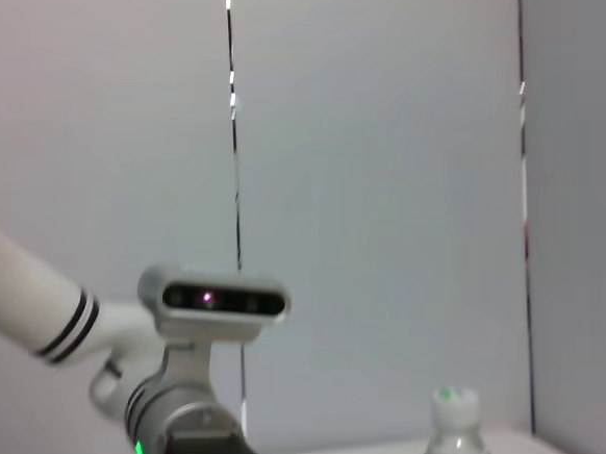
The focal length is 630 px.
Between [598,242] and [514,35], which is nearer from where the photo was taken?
[598,242]

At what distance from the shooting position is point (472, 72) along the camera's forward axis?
2.854 feet

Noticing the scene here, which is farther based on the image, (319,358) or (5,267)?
(319,358)

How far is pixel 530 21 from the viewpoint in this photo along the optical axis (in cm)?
85.6

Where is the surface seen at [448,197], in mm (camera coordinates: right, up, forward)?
(202, 41, 871)

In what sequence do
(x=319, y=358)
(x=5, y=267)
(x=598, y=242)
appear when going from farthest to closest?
(x=319, y=358), (x=598, y=242), (x=5, y=267)

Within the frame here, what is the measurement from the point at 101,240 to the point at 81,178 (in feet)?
0.263

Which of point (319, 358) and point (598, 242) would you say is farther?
point (319, 358)

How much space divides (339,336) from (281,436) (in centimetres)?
15.2

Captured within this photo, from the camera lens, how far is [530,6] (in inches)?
33.64

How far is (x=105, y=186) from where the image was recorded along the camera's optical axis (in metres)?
0.801

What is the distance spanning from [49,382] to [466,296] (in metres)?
0.557

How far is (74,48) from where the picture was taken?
30.92 inches

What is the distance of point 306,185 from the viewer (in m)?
0.841

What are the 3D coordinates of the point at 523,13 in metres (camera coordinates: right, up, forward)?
(0.306, 0.297, 0.873)

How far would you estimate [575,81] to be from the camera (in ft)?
2.508

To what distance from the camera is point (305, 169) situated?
2.755ft

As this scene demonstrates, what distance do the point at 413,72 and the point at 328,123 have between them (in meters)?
0.139

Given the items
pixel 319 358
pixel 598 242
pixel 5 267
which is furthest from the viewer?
pixel 319 358

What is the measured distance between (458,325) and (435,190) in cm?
19.2

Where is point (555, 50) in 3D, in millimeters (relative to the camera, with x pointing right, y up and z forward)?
(322, 225, 801)

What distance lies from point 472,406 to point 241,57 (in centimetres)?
56.1

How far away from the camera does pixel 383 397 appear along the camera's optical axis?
2.841ft
